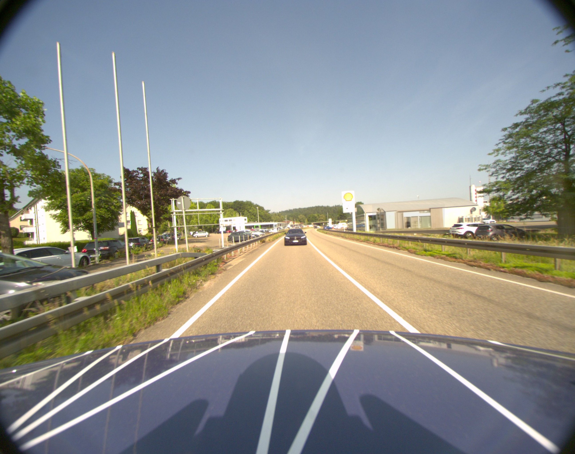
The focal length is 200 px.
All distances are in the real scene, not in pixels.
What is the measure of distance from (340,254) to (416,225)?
2456 cm

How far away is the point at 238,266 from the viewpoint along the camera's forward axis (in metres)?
8.98

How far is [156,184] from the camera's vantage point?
22175 mm

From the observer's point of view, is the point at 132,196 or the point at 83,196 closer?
the point at 132,196

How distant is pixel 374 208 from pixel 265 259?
38.7 metres

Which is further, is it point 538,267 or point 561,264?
point 538,267

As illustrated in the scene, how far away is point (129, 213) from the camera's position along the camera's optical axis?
6502cm

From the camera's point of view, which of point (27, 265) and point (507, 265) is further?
point (507, 265)

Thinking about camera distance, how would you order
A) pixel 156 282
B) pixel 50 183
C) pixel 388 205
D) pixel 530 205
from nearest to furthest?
pixel 156 282, pixel 50 183, pixel 530 205, pixel 388 205

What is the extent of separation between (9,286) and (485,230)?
27.6m

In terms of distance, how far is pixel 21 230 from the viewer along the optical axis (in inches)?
1953

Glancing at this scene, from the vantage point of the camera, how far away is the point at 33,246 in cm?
1889

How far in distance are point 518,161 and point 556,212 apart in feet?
18.5

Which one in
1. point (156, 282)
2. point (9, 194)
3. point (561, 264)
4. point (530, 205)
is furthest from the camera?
point (530, 205)

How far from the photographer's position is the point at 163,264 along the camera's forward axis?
16.5 ft

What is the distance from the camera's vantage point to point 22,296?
3.97 meters

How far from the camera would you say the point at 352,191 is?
32.6 m

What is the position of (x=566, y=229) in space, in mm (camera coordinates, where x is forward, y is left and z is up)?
(18089, -24920, 1)

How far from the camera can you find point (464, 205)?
130ft

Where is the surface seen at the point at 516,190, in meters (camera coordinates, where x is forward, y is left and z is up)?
(18.65, -21.06, 3.61)

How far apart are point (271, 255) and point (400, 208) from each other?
3873 cm

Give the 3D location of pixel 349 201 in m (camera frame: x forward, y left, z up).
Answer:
(32.67, -9.85, 4.44)

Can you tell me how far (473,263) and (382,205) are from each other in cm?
4032
